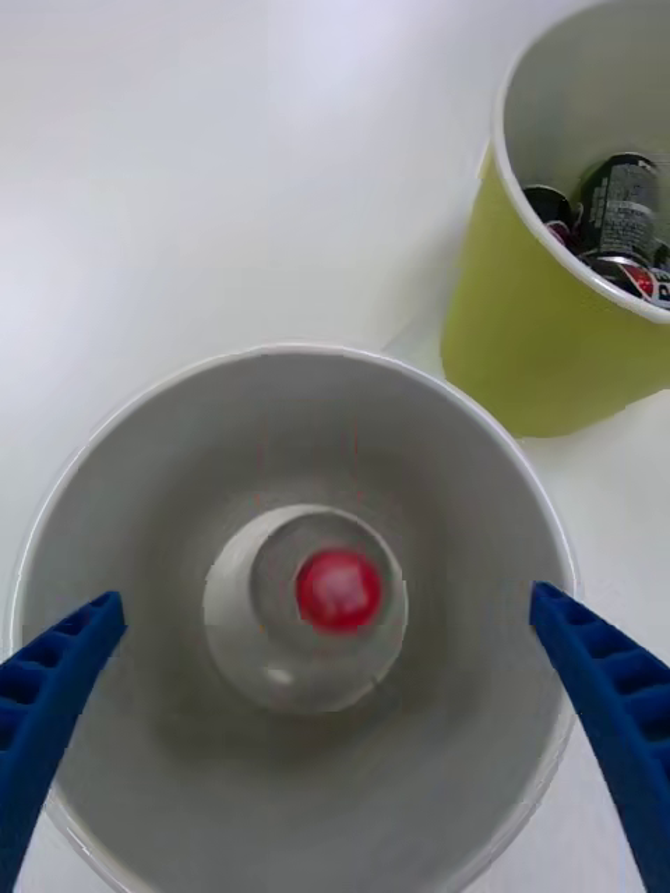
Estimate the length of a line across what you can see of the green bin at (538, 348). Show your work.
True span ≈ 26.1 cm
Opposite edges: (555, 27), (555, 434)
Apparent span = 434 - 27 = 407 px
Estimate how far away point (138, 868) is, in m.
0.181
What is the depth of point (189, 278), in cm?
47.2
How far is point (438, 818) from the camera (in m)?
0.211
